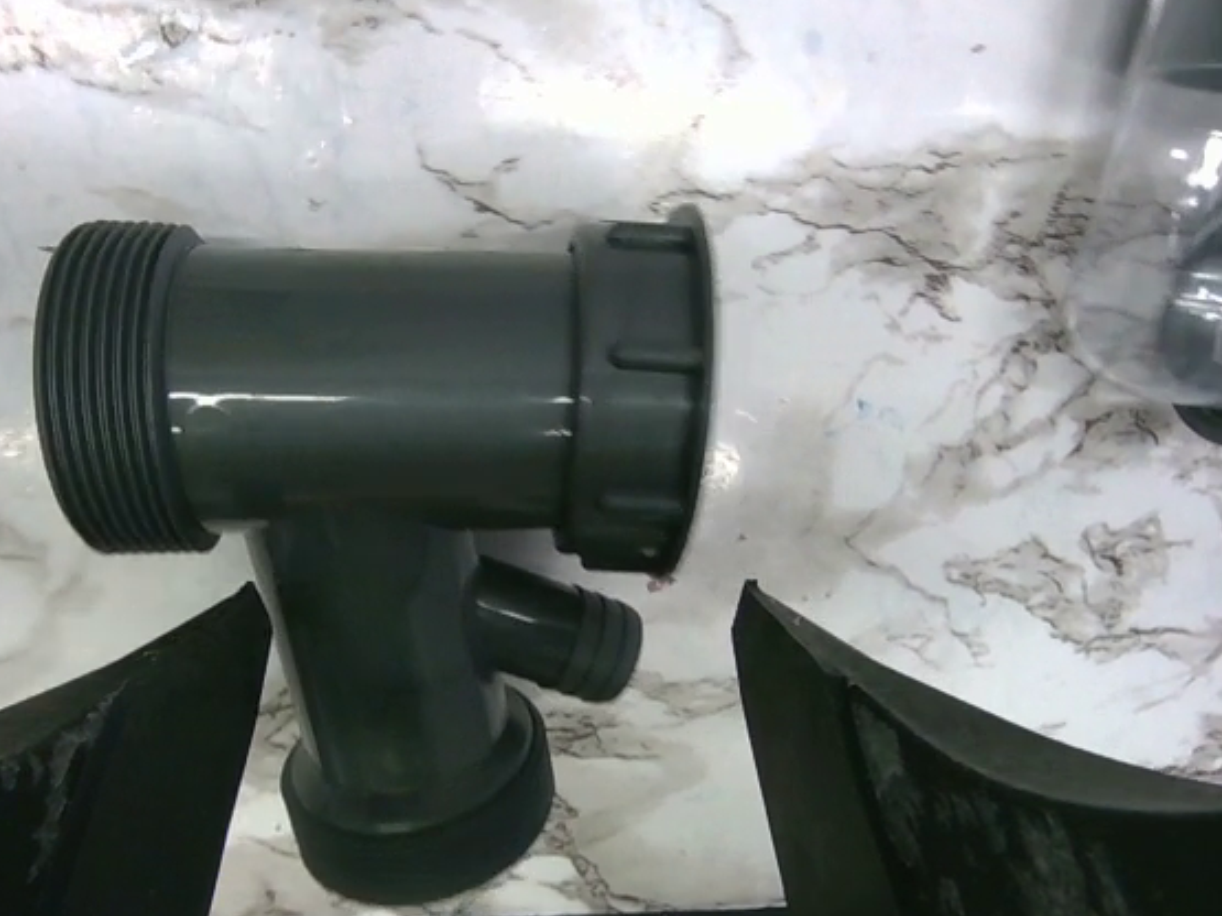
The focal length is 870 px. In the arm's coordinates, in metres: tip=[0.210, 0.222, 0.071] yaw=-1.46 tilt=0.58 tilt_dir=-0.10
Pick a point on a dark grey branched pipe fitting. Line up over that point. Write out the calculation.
Dark grey branched pipe fitting: at (344, 408)
Spot straight below the gripper: (491, 589)
Offset right in the picture ≈ -0.023 m
Offset up in the picture ≈ 0.039 m
Picture right, in the arm's axes = (cos(yaw), sin(yaw)) = (cos(-1.46), sin(-1.46)) = (0.111, -0.994)
Picture up, in the arm's axes = (-sin(yaw), cos(yaw)) = (0.994, 0.111)
Move = offset right · picture right + offset up · picture up = -0.023 · (0.111, -0.994) + 0.039 · (0.994, 0.111) = (0.036, 0.027) m
Goal = tip + move = (0.210, 0.222) + (0.036, 0.027) = (0.246, 0.249) m
Length of the move = √(0.036² + 0.027²) = 0.045 m
Lined up before the move (within 0.02 m)? 0.045 ≥ 0.02, so no
